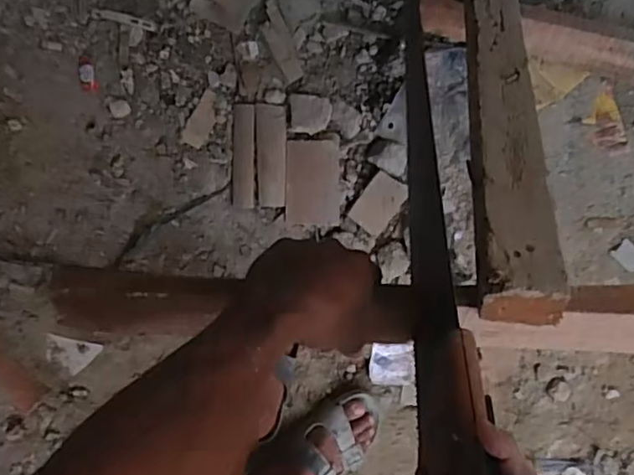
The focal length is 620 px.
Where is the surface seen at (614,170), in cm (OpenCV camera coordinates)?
(44.0, -9.9, 92.9)

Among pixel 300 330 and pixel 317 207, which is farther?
pixel 317 207

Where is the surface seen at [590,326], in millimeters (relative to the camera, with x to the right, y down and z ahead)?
(221, 72, 506)

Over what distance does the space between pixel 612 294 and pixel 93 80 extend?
2.425ft

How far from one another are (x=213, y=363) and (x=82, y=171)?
2.202 feet

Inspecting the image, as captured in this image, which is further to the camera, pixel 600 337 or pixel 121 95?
pixel 121 95

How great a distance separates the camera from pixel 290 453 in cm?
91.8

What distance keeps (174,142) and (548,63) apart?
54.5cm

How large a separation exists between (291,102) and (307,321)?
569 mm

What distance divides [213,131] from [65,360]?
412 mm

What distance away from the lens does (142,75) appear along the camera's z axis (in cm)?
89.8

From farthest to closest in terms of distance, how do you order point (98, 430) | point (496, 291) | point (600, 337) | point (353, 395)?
point (353, 395) > point (600, 337) > point (496, 291) > point (98, 430)

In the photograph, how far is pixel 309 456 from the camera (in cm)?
92.4

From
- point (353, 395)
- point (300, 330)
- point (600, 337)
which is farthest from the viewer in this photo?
point (353, 395)

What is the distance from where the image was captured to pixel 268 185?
0.923 meters

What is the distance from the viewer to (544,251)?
0.470m

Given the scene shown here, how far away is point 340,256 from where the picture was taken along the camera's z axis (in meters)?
0.456

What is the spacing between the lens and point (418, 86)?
908 millimetres

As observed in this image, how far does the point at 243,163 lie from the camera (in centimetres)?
91.9

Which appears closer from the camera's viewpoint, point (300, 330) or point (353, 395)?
point (300, 330)

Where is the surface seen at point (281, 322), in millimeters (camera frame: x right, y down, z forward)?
(-21, 52, 375)

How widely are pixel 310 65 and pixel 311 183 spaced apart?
0.170m

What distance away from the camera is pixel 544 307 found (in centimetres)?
45.4
